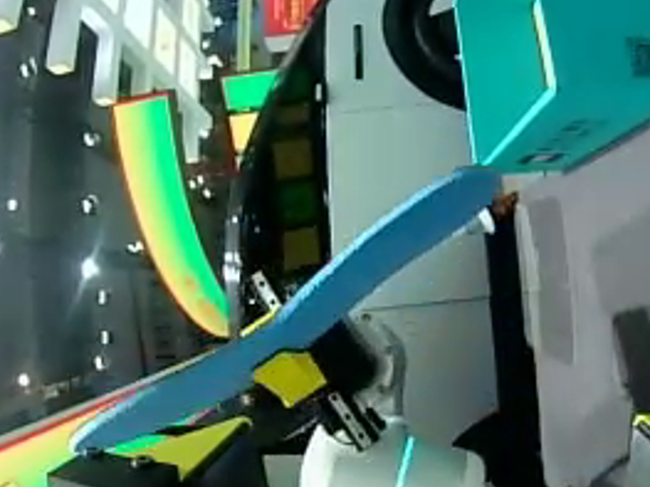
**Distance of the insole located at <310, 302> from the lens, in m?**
~0.24 metres.

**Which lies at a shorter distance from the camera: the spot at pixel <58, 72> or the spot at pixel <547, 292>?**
The spot at pixel <547, 292>.

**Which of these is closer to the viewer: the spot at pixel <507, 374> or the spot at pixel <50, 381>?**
The spot at pixel <507, 374>.

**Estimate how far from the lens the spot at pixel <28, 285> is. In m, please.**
~5.86 metres.

